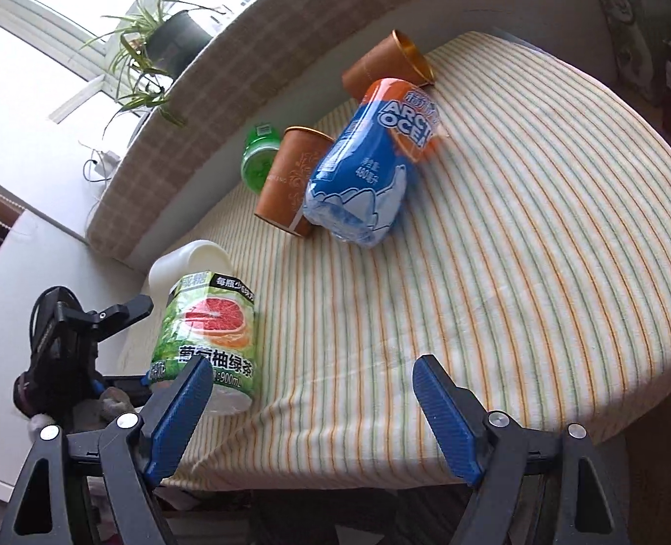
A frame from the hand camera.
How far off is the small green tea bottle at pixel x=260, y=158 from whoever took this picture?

Close to 30.5cm.

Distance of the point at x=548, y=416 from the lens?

The camera is 10.1cm from the point at x=548, y=416.

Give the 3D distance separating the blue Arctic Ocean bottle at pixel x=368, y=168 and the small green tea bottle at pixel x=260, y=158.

Best guess: 17.3cm.

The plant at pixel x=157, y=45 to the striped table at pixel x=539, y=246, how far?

63.6cm

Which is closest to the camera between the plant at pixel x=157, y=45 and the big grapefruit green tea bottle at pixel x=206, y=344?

The big grapefruit green tea bottle, by the look of it.

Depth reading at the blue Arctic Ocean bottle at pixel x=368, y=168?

Close to 17.8cm.

